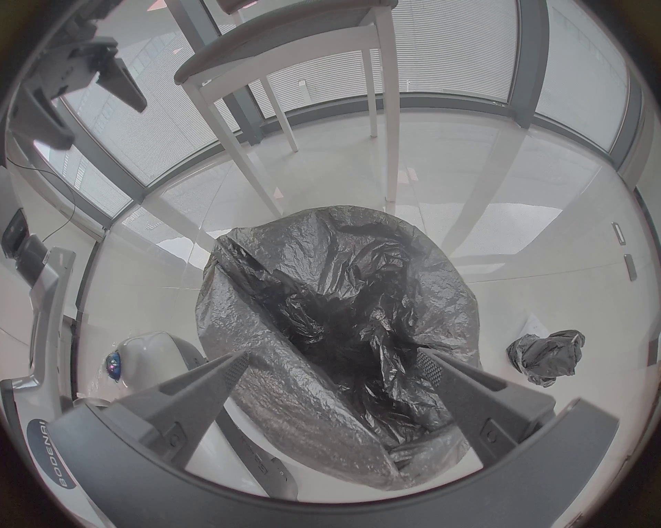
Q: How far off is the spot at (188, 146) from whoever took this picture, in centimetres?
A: 88.8 cm
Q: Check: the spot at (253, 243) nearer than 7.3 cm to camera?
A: no
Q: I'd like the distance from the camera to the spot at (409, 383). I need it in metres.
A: 0.103 m
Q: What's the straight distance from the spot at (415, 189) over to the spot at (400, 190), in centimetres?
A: 4.2 cm
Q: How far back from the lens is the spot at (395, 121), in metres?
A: 0.261 m
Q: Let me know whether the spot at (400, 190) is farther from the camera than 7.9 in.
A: yes
